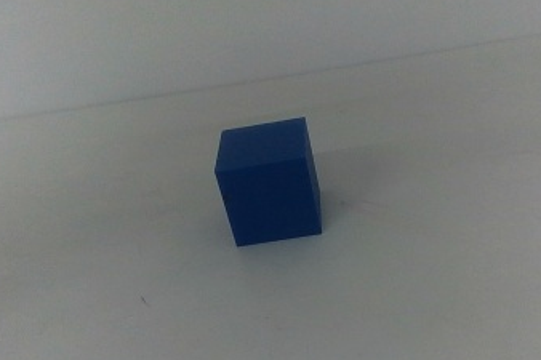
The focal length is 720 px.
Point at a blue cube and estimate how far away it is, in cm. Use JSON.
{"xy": [268, 180], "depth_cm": 39.8}
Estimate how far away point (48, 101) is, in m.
0.657
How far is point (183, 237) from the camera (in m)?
0.445
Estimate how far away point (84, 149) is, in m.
0.580
